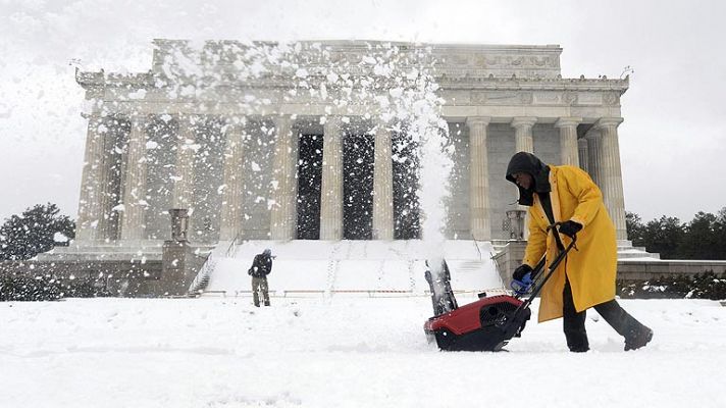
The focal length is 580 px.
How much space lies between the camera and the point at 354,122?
1401 inches

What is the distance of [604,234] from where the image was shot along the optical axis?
5.11 m

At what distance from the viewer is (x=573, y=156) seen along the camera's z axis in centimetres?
3494

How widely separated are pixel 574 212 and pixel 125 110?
1354 inches

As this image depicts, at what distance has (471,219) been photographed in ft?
113

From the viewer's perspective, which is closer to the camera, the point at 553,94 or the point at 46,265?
the point at 46,265

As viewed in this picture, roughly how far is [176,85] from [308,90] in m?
8.05

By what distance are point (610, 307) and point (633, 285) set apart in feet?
48.6

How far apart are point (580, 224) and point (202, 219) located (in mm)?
33145

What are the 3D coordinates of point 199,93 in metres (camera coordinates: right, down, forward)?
(-9.91, -6.70, 35.03)

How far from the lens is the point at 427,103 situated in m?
35.3

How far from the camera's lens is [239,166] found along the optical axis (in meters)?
34.7

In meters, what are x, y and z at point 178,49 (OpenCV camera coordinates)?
(-12.06, -10.12, 37.91)

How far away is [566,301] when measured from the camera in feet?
17.1

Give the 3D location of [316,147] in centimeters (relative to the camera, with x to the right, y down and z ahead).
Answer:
(-314, -383, 3912)

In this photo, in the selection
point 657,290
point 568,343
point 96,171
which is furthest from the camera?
point 96,171

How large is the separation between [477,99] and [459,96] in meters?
1.12

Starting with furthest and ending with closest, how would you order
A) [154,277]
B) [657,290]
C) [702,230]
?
[702,230], [154,277], [657,290]

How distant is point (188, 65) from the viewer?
115ft

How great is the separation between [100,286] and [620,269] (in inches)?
763

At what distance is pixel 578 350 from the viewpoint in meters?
5.11

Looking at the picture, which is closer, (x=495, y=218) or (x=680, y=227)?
(x=495, y=218)

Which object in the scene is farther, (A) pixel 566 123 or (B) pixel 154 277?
(A) pixel 566 123
